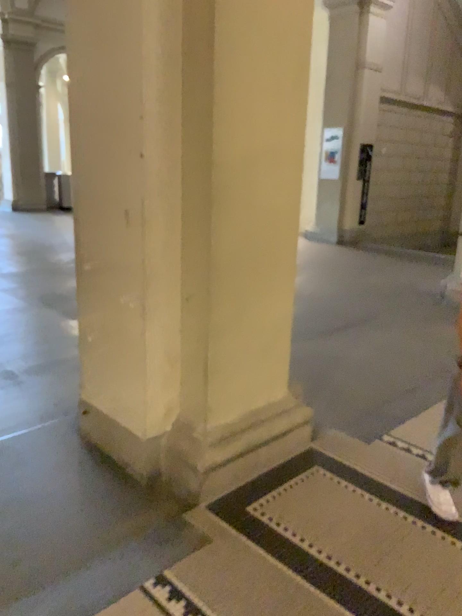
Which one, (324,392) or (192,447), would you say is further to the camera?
(324,392)

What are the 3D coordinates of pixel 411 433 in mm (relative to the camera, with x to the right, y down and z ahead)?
(934, 660, 2711)

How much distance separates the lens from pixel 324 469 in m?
2.44

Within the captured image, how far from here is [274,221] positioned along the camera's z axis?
225cm

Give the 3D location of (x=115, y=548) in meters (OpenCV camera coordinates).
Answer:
(-0.43, 0.89, 1.90)

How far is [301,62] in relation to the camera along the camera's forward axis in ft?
7.00

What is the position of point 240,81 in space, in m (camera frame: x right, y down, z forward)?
(0.03, -0.84, 1.96)

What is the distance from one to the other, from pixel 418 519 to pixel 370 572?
15.2 inches

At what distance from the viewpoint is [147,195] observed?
1.97 meters

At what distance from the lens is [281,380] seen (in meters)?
2.54

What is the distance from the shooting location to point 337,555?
1.89 metres

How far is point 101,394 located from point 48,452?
1.31 ft

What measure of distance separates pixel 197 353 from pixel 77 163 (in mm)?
986

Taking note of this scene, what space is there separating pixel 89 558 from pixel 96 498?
0.36 meters

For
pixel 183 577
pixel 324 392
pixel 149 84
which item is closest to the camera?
pixel 183 577

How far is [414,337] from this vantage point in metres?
4.44

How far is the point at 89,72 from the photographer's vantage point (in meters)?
2.10

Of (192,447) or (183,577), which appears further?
(192,447)

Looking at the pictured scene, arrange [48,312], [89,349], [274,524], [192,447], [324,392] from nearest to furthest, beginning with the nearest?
[274,524]
[192,447]
[89,349]
[324,392]
[48,312]

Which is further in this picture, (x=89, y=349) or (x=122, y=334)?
(x=89, y=349)

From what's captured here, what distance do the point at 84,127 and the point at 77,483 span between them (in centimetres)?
153

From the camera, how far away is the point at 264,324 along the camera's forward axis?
235cm

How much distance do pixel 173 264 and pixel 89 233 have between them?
1.43 feet
